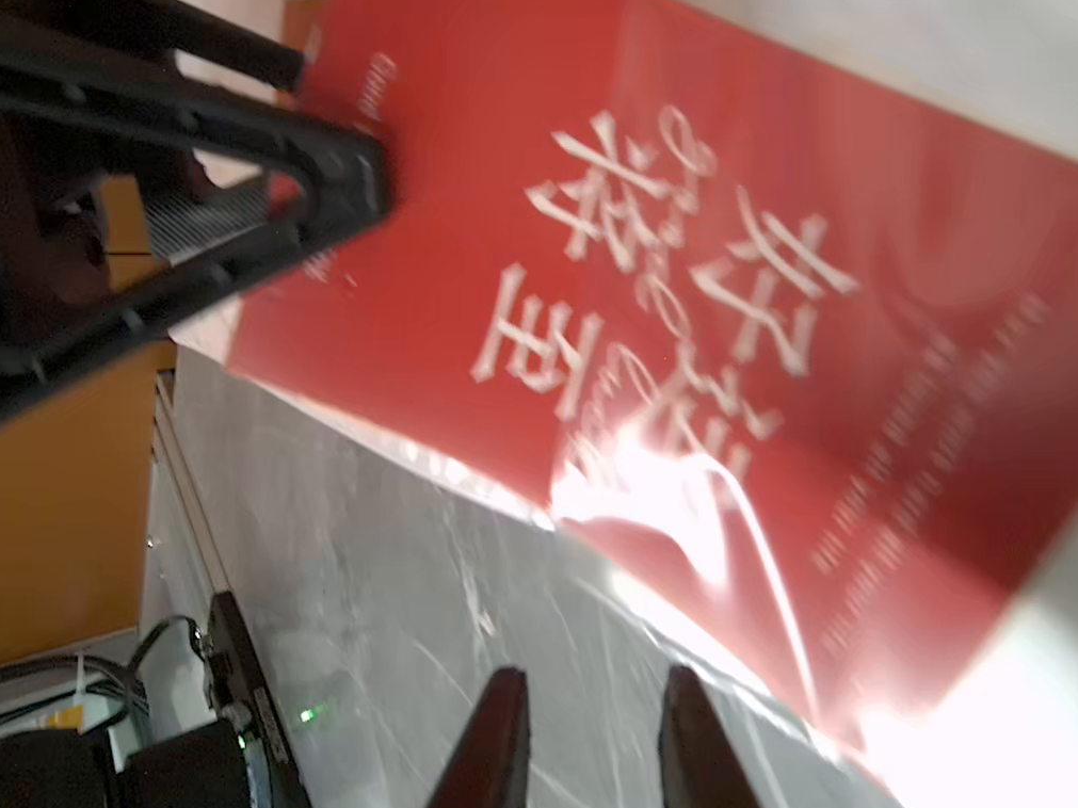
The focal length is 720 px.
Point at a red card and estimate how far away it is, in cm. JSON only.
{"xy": [694, 284], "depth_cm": 12.8}
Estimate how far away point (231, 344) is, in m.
0.14
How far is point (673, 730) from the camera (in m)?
0.08
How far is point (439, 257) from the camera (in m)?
0.14
